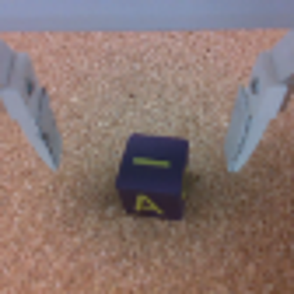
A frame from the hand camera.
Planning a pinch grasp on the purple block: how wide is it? 31 mm
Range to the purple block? 189 mm
